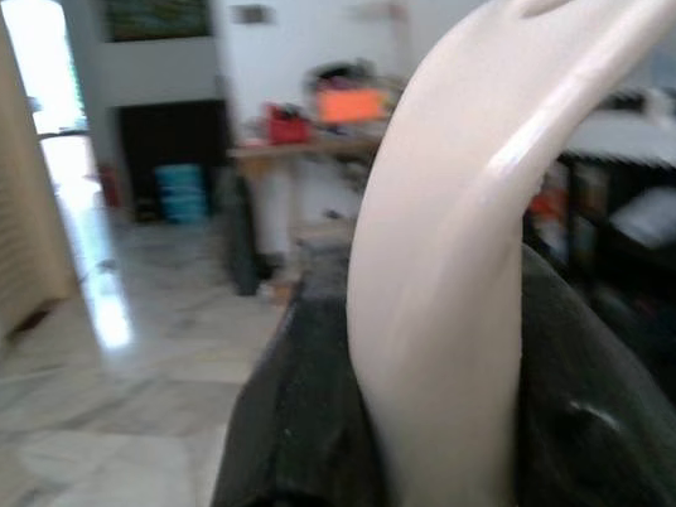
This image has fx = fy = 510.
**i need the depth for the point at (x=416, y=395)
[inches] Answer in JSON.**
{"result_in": 2.3}

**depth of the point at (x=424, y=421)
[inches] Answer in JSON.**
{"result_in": 2.3}

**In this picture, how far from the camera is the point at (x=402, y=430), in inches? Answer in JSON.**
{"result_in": 2.4}

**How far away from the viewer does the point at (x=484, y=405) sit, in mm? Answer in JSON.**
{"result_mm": 59}

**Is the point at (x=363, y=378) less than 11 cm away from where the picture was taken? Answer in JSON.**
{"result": true}

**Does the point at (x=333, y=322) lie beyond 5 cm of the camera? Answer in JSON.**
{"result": true}

